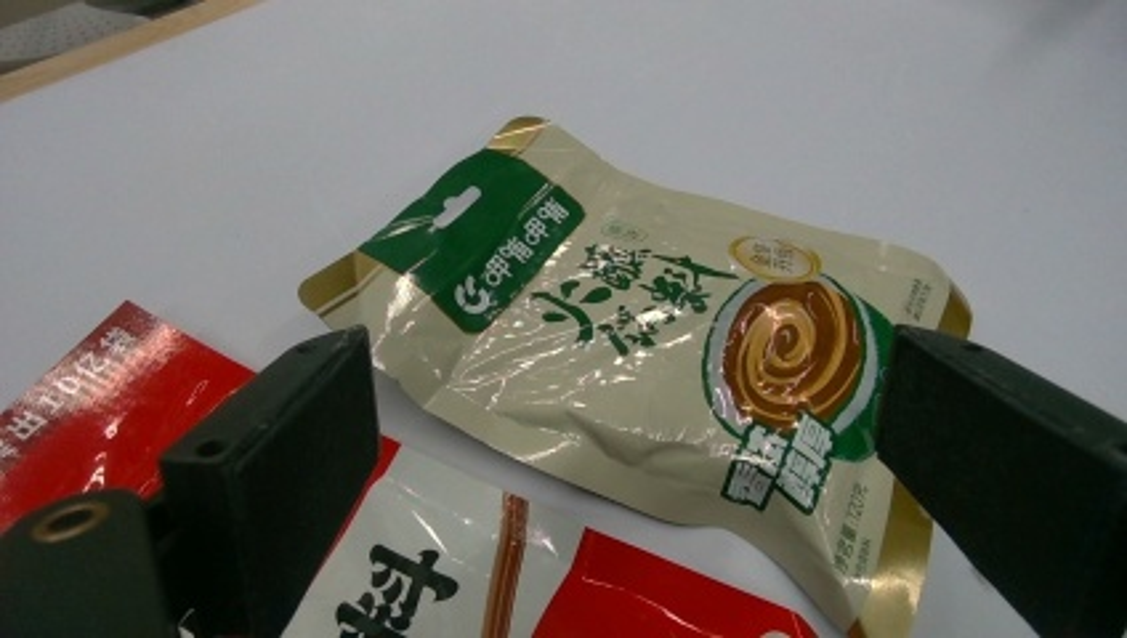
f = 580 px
* **spatial distance the packet near 631,325 to the green label near 471,240:** 6.2 cm
* **the green label near 471,240 - width:** 4.7 cm
* **the packet near 631,325 distance from viewpoint:** 17.7 cm
